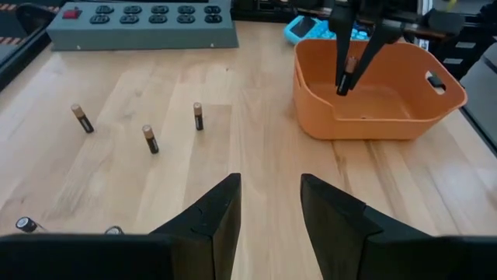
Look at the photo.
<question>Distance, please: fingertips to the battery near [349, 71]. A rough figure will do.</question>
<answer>0.25 meters.</answer>
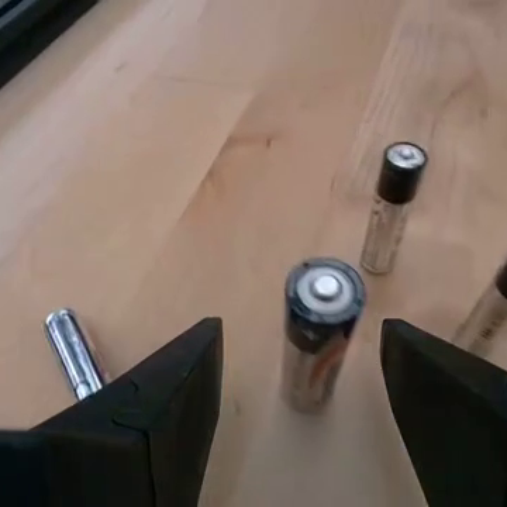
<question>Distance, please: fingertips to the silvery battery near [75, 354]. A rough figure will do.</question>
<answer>0.06 meters.</answer>
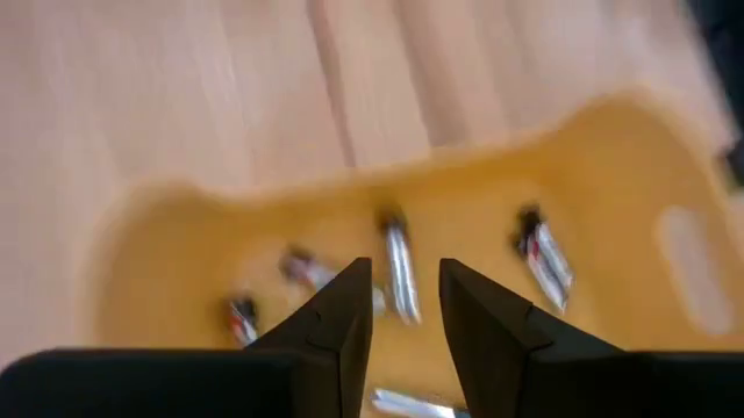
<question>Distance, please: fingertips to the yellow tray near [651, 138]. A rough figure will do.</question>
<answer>0.18 meters.</answer>
